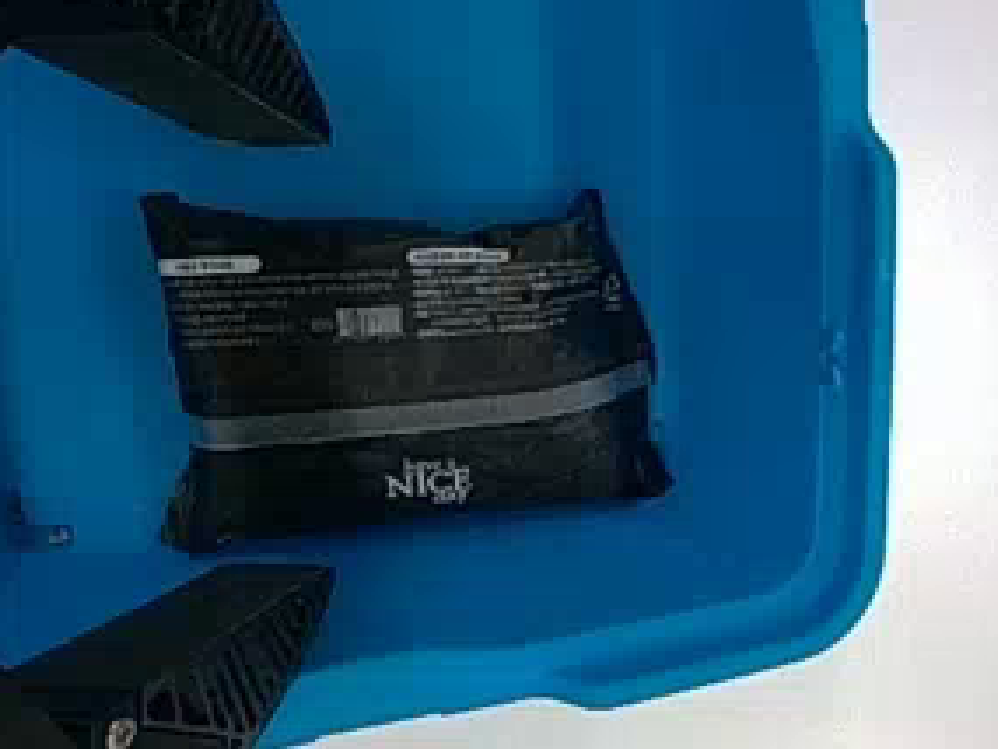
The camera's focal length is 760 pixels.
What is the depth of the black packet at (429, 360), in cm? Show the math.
Actual size ≈ 12.4 cm
Edge pixels: (178, 374), (654, 348)
Size in pixels = √((654 − 178)² + (374 − 348)²) = 477 px
Distance = focal length × actual size / size in pixels = 760 × 12.4 / 477 = 19.8 cm
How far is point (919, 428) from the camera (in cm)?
26.9
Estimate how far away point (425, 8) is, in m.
0.204
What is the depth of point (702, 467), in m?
0.223
